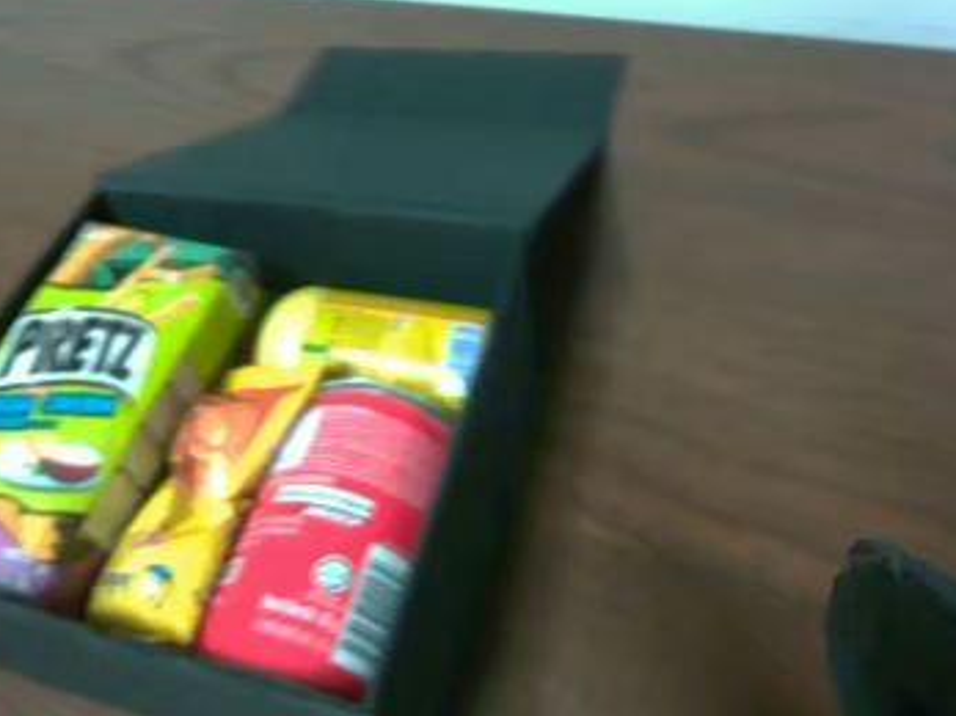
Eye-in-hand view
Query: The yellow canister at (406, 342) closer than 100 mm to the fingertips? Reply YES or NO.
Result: NO
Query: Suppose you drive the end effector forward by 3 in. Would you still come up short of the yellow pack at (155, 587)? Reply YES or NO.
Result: YES
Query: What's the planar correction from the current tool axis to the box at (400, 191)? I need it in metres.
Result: To center the box at (400, 191) on the tool axis, the gripper moves 0.003 m right and 0.047 m down.
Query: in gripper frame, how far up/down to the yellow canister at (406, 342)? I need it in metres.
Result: The gripper should go 0.083 m down.
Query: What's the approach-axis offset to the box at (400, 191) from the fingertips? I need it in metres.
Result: 0.282 m or so.
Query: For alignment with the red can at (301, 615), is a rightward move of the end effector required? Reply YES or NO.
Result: NO
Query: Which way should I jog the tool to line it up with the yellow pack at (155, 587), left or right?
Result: Left.
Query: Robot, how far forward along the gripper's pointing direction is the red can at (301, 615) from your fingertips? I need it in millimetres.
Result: About 115 mm, forward only.
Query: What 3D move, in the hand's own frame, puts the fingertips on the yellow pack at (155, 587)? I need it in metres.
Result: You'd move 0.070 m left, 0.121 m down and 0.132 m forward.
